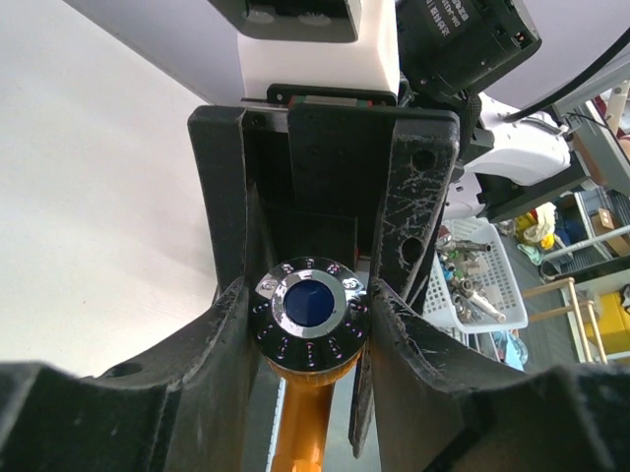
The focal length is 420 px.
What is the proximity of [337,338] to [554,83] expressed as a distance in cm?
71.1

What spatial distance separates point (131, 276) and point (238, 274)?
371 millimetres

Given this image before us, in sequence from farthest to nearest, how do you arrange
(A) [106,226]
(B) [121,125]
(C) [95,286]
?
(B) [121,125], (A) [106,226], (C) [95,286]

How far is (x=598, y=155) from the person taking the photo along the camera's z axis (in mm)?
919

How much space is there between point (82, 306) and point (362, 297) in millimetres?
407

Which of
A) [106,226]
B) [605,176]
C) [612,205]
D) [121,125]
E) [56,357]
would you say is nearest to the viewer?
[56,357]

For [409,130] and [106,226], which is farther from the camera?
[106,226]

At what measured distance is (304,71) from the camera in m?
0.156

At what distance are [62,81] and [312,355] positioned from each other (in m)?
0.558

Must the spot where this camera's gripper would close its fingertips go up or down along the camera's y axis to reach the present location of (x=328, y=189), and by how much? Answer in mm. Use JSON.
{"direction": "up", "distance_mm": 37}

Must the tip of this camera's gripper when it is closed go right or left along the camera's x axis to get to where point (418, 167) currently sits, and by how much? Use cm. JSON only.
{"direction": "right", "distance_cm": 3.5}

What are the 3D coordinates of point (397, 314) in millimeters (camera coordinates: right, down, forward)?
(21, 20, 109)

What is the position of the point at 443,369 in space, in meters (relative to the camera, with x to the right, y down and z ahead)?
(0.022, 0.023, 0.073)

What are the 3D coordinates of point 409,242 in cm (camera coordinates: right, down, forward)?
(3.5, 0.2, 15.4)

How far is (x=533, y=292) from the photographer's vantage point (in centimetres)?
303.5

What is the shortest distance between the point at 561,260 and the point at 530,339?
1.125m

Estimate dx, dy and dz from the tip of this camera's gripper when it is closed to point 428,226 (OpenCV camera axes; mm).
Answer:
(41, -22, 1)

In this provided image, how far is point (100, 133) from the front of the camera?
53.2cm

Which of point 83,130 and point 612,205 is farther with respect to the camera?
point 612,205

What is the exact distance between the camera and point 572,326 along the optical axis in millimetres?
3815

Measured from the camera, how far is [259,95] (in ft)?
0.553

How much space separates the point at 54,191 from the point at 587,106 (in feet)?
3.002

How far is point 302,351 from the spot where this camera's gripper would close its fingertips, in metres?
0.030

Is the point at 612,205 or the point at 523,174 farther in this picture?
the point at 612,205

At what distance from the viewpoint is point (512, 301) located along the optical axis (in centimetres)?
96.2

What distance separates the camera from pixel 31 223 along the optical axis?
43.9 cm

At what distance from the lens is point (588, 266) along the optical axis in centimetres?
381.4
